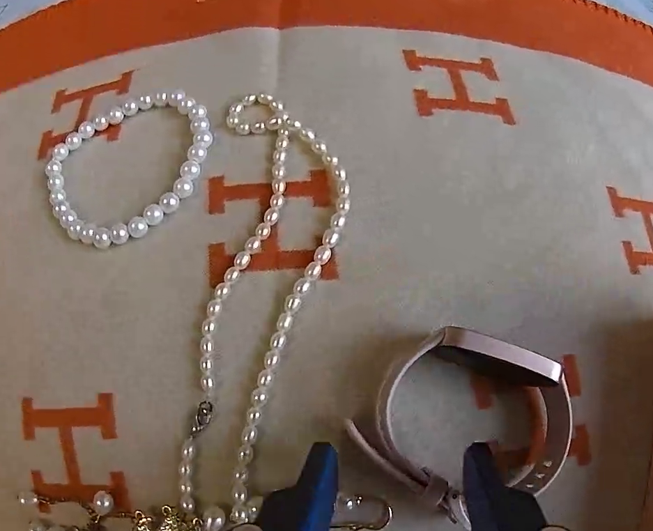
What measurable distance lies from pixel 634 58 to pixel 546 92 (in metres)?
0.105

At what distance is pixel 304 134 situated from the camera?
0.164 meters

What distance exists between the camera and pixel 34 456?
0.409ft

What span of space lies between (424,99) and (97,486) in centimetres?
20.0

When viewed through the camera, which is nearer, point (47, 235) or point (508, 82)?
point (47, 235)

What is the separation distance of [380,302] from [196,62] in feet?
0.459

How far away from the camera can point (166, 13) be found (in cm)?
19.2

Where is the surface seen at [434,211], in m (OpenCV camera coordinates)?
(0.040, -0.021, 0.158)

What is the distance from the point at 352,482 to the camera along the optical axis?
0.127 metres

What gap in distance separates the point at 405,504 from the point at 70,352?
13.3 cm

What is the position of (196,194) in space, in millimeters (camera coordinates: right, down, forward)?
(-50, -28, 158)

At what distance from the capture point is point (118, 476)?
12.4 centimetres

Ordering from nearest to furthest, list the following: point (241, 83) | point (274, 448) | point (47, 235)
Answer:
point (274, 448)
point (47, 235)
point (241, 83)

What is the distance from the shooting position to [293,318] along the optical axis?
0.471ft

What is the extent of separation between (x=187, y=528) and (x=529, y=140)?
20.6cm

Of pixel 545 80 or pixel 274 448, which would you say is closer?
pixel 274 448

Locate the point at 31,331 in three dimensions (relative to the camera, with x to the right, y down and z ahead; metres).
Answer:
(-0.118, 0.019, 0.139)

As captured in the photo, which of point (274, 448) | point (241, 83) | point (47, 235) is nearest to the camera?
point (274, 448)

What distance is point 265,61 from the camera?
17.9 cm

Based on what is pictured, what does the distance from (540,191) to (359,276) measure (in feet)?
0.286

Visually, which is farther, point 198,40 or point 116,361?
point 198,40

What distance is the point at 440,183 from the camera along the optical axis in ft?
0.531

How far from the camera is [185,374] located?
0.448 ft
